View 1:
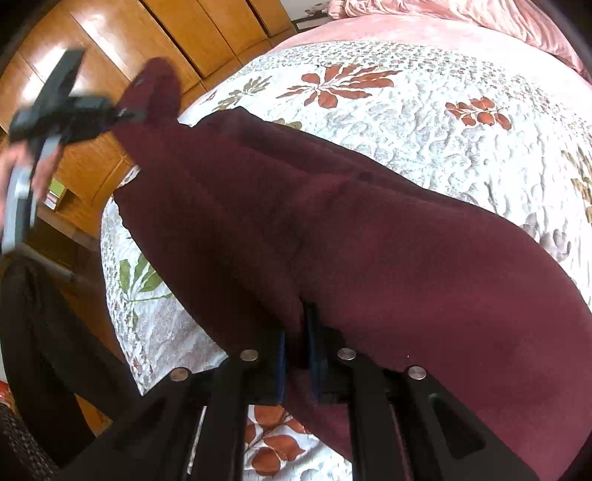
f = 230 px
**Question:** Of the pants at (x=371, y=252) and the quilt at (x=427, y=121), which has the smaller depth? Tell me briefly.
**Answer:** Closer: the pants

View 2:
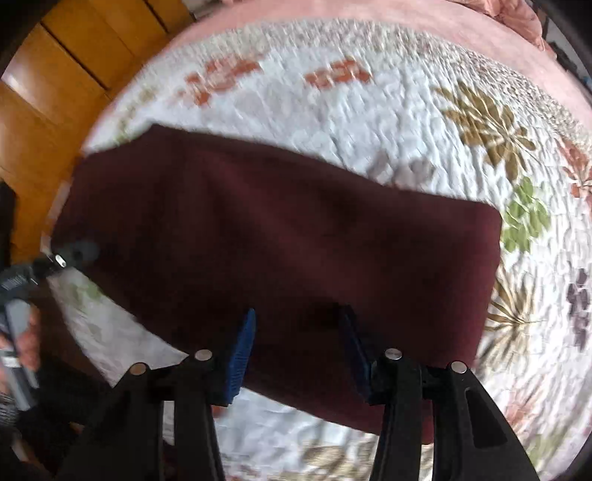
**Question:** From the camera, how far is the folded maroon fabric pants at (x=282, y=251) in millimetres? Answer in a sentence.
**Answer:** It's 136 millimeters away.

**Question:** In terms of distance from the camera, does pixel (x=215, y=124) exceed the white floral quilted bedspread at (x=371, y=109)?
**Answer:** yes

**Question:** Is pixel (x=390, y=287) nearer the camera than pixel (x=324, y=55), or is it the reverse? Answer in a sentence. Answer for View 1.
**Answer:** Pixel (x=390, y=287) is the nearer one.

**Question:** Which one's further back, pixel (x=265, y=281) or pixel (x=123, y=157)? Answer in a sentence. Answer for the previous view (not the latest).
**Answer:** I think pixel (x=123, y=157).

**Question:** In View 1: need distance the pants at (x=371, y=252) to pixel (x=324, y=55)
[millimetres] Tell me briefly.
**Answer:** approx 438 millimeters

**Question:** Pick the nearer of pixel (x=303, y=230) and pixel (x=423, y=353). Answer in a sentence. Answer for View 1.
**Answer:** Pixel (x=423, y=353) is the nearer one.

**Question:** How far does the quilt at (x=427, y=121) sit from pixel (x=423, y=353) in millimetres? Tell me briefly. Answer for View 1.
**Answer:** About 202 millimeters.

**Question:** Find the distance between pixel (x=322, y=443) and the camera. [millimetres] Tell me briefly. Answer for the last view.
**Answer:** About 117 millimeters.

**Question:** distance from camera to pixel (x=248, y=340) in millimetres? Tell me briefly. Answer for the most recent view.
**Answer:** Approximately 97 millimeters.

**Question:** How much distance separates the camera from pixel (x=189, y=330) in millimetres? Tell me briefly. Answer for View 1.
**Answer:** Somewhere near 165 millimeters.

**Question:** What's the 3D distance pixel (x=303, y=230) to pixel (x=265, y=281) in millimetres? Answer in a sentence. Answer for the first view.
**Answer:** I get 46 millimeters.

